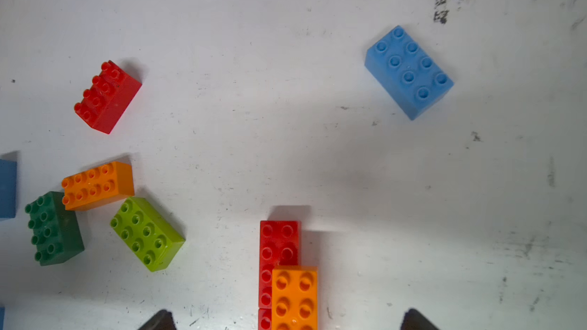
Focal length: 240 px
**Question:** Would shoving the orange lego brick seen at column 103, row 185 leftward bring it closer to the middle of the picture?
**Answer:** no

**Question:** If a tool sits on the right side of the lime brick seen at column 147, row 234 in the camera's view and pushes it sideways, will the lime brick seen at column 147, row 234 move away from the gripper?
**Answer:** yes

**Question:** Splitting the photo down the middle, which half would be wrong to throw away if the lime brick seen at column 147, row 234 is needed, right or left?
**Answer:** left

